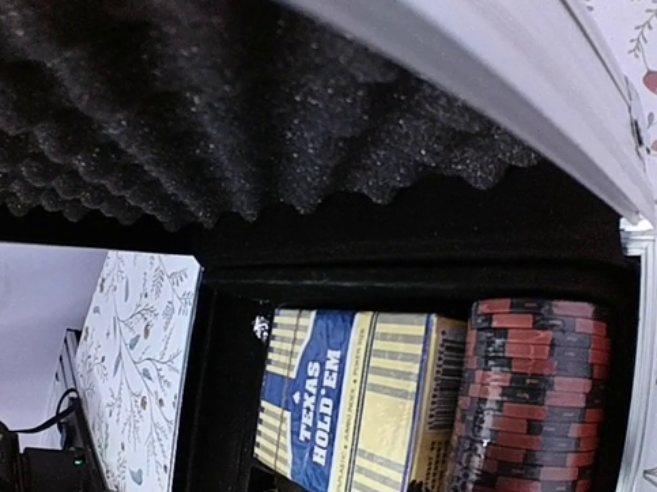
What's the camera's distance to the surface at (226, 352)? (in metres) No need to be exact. I'd estimate 0.23 metres.
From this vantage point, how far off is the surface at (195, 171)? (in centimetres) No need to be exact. Roughly 12 centimetres from the viewpoint.
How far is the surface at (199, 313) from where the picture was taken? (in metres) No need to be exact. Somewhere near 0.23 metres.
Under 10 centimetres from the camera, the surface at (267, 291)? nope
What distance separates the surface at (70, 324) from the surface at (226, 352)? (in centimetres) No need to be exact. Roughly 43 centimetres in a straight line.
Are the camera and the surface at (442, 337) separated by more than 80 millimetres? yep
